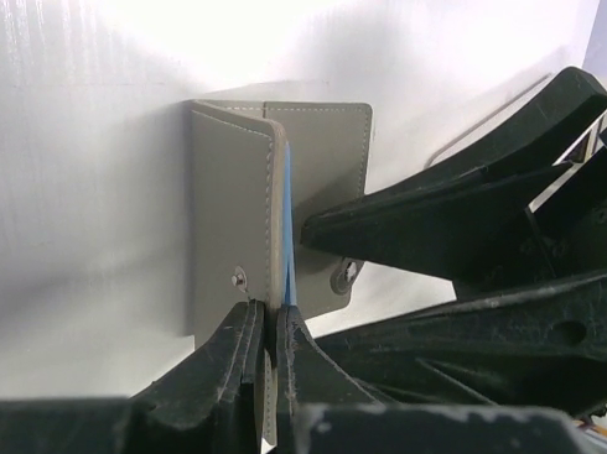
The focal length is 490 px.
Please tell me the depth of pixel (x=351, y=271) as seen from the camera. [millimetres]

245 millimeters

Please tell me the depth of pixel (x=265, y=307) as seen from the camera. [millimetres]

143 millimeters

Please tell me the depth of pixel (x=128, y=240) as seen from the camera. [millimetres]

175 millimeters

